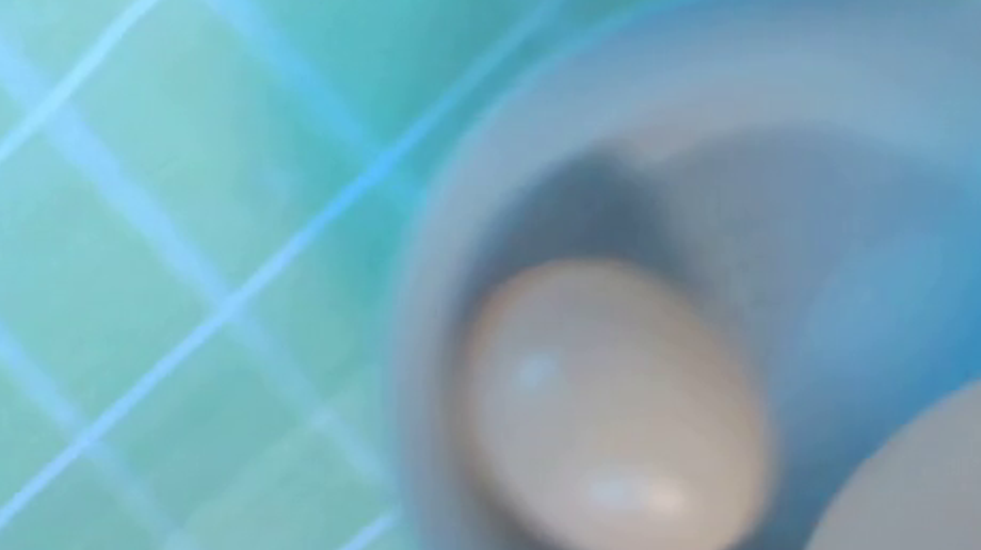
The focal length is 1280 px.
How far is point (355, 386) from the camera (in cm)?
23.4
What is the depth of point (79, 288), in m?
0.24
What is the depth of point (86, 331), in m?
0.24
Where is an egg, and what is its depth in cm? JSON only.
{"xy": [613, 412], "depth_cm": 18.5}
